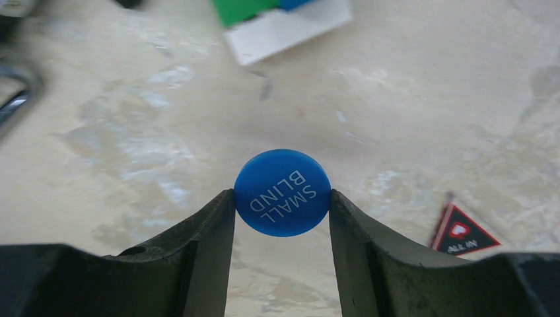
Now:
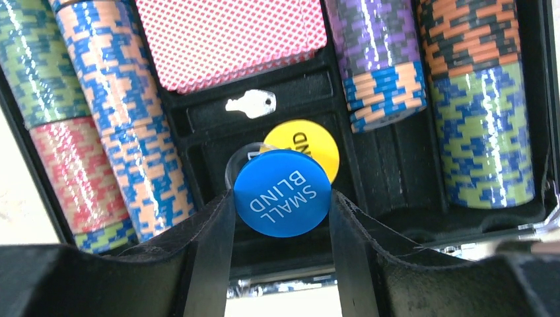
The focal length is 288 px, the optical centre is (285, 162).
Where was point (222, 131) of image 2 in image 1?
out of view
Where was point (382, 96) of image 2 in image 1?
out of view
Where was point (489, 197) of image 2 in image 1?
out of view
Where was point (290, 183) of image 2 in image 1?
moved
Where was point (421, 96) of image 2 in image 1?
out of view
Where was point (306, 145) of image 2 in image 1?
out of view
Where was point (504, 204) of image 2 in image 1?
out of view
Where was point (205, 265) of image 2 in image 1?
on the gripper
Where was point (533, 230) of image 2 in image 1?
out of view
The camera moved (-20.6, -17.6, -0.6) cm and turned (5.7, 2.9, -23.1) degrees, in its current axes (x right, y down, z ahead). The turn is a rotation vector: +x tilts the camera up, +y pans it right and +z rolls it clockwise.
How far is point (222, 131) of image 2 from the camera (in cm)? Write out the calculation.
In image 1: out of view, so can't triangulate
Depth by eye ≈ 18.1 cm
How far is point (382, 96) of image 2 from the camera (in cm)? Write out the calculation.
In image 1: out of view, so can't triangulate
Depth by eye ≈ 13.4 cm
